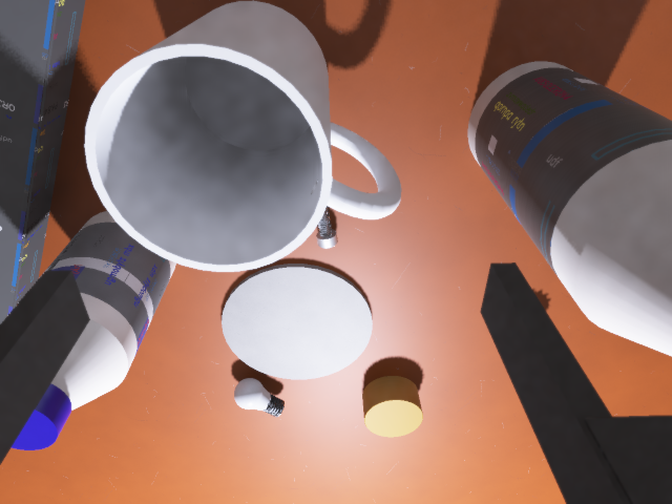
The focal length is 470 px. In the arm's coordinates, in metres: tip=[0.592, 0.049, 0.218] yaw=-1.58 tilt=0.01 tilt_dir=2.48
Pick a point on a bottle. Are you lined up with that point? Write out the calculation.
Bottle: at (586, 190)
Spot straight below the gripper: (304, 115)
Offset right in the picture ~ 0.093 m
Offset up in the picture ~ 0.011 m (measured parallel to the ground, though from here the point appears below the landing spot)
Picture right, in the arm's axes = (cos(yaw), sin(yaw)) = (cos(-1.58), sin(-1.58)) = (-0.009, -1.000)
Picture up, in the arm's axes = (-sin(yaw), cos(yaw)) = (1.000, -0.009)
Move = offset right * picture right + offset up * picture up = 0.093 * (-0.009, -1.000) + 0.011 * (1.000, -0.009) = (0.010, -0.093) m
Goal = tip + move = (0.592, 0.049) + (0.010, -0.093) = (0.602, -0.044) m
Distance to move = sqrt(0.010**2 + (-0.093)**2) = 0.094 m
Lined up (within 0.02 m)? 0.094 >= 0.02, so no
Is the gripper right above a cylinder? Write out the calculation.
Cylinder: at (392, 406)
Spot straight below the gripper: (304, 115)
Offset right in the picture ~ 0.059 m
Offset up in the picture ~ -0.210 m
Picture right, in the arm's axes = (cos(yaw), sin(yaw)) = (cos(-1.58), sin(-1.58)) = (-0.009, -1.000)
Picture up, in the arm's axes = (-sin(yaw), cos(yaw)) = (1.000, -0.009)
Move = offset right * picture right + offset up * picture up = 0.059 * (-0.009, -1.000) + (-0.210) * (1.000, -0.009) = (-0.211, -0.057) m
Goal = tip + move = (0.592, 0.049) + (-0.211, -0.057) = (0.381, -0.008) m
Distance to move = sqrt((-0.211)**2 + (-0.057)**2) = 0.219 m
Lined up (within 0.02 m)? 0.219 >= 0.02, so no
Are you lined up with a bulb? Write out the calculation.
Bulb: at (257, 397)
Spot straight below the gripper: (304, 115)
Offset right in the picture ~ -0.041 m
Offset up in the picture ~ -0.203 m
Picture right, in the arm's axes = (cos(yaw), sin(yaw)) = (cos(-1.58), sin(-1.58)) = (-0.009, -1.000)
Picture up, in the arm's axes = (-sin(yaw), cos(yaw)) = (1.000, -0.009)
Move = offset right * picture right + offset up * picture up = -0.041 * (-0.009, -1.000) + (-0.203) * (1.000, -0.009) = (-0.203, 0.043) m
Goal = tip + move = (0.592, 0.049) + (-0.203, 0.043) = (0.389, 0.092) m
Distance to move = sqrt((-0.203)**2 + 0.043**2) = 0.208 m
Lined up (within 0.02 m)? 0.208 >= 0.02, so no
